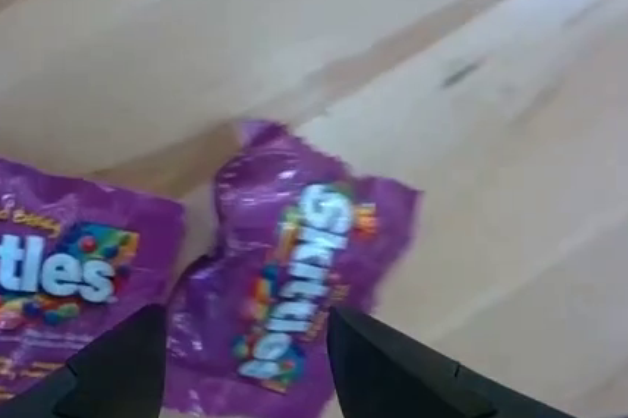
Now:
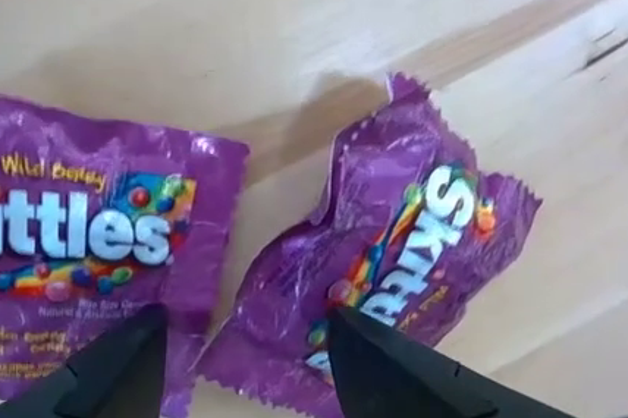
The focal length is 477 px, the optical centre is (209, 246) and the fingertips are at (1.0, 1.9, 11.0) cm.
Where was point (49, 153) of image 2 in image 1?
[13, 201]
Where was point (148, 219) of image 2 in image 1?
[95, 263]
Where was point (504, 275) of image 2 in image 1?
[400, 264]
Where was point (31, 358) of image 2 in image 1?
out of view
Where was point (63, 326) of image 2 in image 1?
[10, 352]
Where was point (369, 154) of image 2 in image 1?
[245, 186]
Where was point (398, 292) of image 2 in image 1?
[302, 298]
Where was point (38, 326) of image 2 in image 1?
out of view
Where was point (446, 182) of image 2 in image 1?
[319, 197]
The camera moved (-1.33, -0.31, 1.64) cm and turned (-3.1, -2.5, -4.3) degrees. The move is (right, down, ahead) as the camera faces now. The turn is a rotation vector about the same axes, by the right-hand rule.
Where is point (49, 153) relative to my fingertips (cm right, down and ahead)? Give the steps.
Match in image 1: (13, 201)
Lens distortion: small
Without the rotation = (13, 201) rotated by (3.1, 2.5, 4.3) degrees = (40, 162)
Parallax in x = 40 - 49 = -9 px, too small to triangulate
Estimated depth ≈ 9.4 cm
Right of the camera = (x - centre x) × depth / focal length = (49 - 209) × 9.4 / 477 = -3.2 cm
Down from the camera = (y - centre y) × depth / focal length = (153 - 246) × 9.4 / 477 = -1.8 cm
From the fingertips = (right, down, depth) - fingertips = (-3.2, -1.8, 9.4) - (1.0, 1.9, 11.0) = (-4.2, -3.7, -1.6) cm
Would the fingertips close on that exact spot? no
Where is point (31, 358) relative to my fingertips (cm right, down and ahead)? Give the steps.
Match in image 1: out of view, so can't triangulate
Estimated depth ≈ 10.8 cm
Right of the camera = (x - centre x) × depth / focal length = (31 - 209) × 10.8 / 477 = -4.0 cm
Down from the camera = (y - centre y) × depth / focal length = (358 - 246) × 10.8 / 477 = 2.5 cm
From the fingertips = (right, down, depth) - fingertips = (-4.0, 2.5, 10.8) - (1.0, 1.9, 11.0) = (-5.0, 0.6, -0.2) cm
Would the fingertips close on that exact spot? no
